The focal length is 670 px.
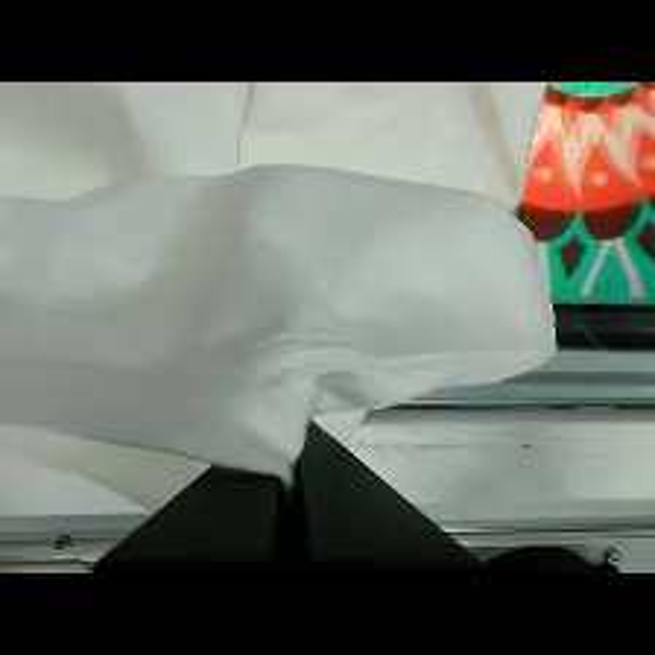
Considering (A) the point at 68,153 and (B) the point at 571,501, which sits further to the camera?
(B) the point at 571,501

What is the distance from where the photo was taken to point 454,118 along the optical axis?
12.41 inches

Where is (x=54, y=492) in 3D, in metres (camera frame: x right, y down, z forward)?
(-0.131, 0.073, 0.380)

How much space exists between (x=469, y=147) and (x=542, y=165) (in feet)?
0.124

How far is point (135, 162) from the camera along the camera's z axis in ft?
1.011

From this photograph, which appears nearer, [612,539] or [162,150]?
[162,150]

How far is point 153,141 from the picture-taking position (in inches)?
11.98

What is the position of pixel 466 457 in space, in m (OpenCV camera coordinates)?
(0.111, 0.057, 0.407)

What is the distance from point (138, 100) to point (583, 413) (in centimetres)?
30.3

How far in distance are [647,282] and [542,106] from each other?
11.8 centimetres

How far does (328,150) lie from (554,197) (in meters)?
0.116

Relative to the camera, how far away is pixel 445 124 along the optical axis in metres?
0.316

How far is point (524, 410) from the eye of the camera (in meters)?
0.397

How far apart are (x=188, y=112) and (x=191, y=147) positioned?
1.5 cm

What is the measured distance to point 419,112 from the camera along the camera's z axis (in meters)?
0.313

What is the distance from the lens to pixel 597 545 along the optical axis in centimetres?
43.6

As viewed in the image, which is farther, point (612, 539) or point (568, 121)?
point (612, 539)

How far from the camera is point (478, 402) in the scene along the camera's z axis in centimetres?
39.1

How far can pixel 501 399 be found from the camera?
39.2cm

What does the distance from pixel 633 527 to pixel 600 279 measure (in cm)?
18.2

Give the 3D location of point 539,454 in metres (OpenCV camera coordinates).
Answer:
(0.157, 0.056, 0.412)
